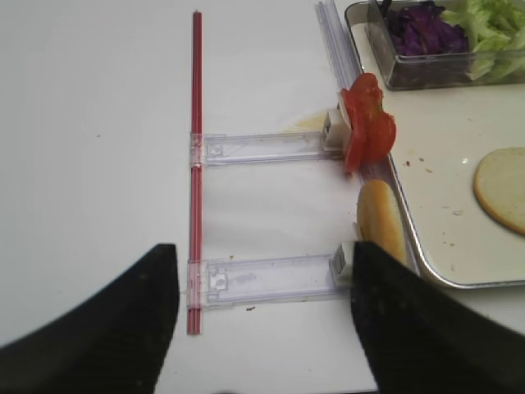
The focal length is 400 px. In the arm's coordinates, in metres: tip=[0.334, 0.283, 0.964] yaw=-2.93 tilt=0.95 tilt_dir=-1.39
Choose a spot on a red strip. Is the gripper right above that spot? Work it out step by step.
Red strip: at (195, 221)
Where the gripper would land: (251, 372)
Offset right in the image: about -0.051 m
Offset up in the image: about 0.123 m
Image right, in the arm's axes = (cos(yaw), sin(yaw)) = (cos(-2.93), sin(-2.93)) = (-0.978, -0.210)
Image up, in the arm's axes = (-sin(yaw), cos(yaw)) = (0.210, -0.978)
Move = offset right * image right + offset up * image up = -0.051 * (-0.978, -0.210) + 0.123 * (0.210, -0.978) = (0.076, -0.110) m
Goal = tip + move = (0.334, 0.283) + (0.076, -0.110) = (0.410, 0.173) m
Distance to move = sqrt(0.076^2 + (-0.110)^2) = 0.134 m
Lined up (within 0.02 m)? 0.134 >= 0.02, so no
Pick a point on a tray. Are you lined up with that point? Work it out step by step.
Tray: at (463, 250)
Where the gripper would land: (251, 372)
Offset right in the image: about 0.183 m
Offset up in the image: about 0.094 m
Image right, in the arm's axes = (cos(yaw), sin(yaw)) = (cos(-2.93), sin(-2.93)) = (-0.978, -0.210)
Image up, in the arm's axes = (-sin(yaw), cos(yaw)) = (0.210, -0.978)
Move = offset right * image right + offset up * image up = 0.183 * (-0.978, -0.210) + 0.094 * (0.210, -0.978) = (-0.159, -0.130) m
Goal = tip + move = (0.334, 0.283) + (-0.159, -0.130) = (0.175, 0.153) m
Distance to move = sqrt((-0.159)^2 + (-0.130)^2) = 0.205 m
Lined up (within 0.02 m)? 0.205 >= 0.02, so no
